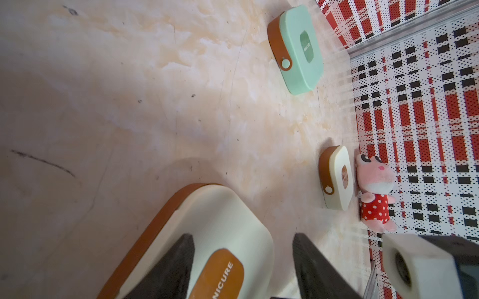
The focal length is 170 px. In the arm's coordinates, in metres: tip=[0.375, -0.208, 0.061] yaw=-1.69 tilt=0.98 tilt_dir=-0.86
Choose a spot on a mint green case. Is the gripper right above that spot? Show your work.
Mint green case: at (303, 75)
Where the gripper would land: (217, 234)
Error right in the picture ≈ 0.136 m
Error up in the picture ≈ 0.167 m
Picture right, in the arm's axes = (cos(yaw), sin(yaw)) = (cos(-1.69), sin(-1.69)) = (-0.119, -0.993)
Picture up, in the arm's axes = (-sin(yaw), cos(yaw)) = (0.993, -0.119)
Move = error right × picture right + error up × picture up = 0.136 × (-0.119, -0.993) + 0.167 × (0.993, -0.119) = (0.150, -0.155) m
New position = tip + move = (0.375, -0.208) + (0.150, -0.155) = (0.525, -0.363) m
Length of the move = √(0.150² + (-0.155)²) = 0.216 m
Lined up (within 0.02 m)? 0.216 ≥ 0.02, so no
